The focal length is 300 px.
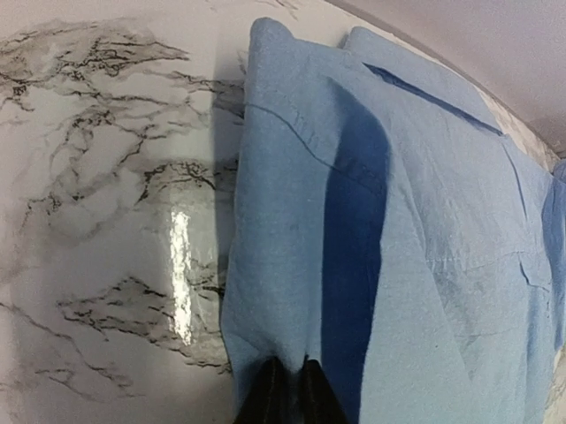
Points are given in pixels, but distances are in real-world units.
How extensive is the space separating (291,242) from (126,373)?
0.232 ft

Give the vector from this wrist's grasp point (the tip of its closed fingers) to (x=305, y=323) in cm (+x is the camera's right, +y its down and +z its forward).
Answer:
(0.5, -1.7, 0.5)

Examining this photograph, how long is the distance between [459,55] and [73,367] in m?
0.33

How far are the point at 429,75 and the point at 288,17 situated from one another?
0.10m

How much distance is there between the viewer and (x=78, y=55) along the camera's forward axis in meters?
0.08

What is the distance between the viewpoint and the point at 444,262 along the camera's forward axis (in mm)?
138

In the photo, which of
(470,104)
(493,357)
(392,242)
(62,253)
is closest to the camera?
(62,253)

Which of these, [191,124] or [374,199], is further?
[374,199]

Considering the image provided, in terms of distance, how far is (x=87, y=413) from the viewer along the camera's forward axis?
0.07 metres

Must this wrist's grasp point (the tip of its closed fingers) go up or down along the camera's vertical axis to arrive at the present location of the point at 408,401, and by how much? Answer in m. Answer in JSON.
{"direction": "down", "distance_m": 0.033}

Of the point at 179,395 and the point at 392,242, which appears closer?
the point at 179,395

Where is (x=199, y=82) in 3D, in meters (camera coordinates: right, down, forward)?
(-0.034, -0.051, 0.102)

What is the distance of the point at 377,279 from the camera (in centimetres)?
11.5

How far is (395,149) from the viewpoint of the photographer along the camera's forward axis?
5.14 inches

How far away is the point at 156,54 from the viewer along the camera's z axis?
95 mm

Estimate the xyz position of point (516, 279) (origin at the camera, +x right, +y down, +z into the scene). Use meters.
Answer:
(0.177, 0.048, 0.183)

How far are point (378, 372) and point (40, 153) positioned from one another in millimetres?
151

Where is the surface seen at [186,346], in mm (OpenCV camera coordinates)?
(-33, 42, 86)

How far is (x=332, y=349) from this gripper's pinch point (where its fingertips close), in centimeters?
1.9

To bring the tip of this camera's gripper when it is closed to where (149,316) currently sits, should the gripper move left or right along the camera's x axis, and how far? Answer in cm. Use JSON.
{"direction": "left", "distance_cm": 4.5}

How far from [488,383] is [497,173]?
0.15 meters

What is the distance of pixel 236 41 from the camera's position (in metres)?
0.11

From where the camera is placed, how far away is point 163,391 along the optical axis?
80mm

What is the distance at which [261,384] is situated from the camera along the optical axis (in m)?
0.07

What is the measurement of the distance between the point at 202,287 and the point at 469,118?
8.23 inches

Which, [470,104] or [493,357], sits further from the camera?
[470,104]

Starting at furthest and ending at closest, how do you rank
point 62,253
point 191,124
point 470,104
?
point 470,104 → point 191,124 → point 62,253
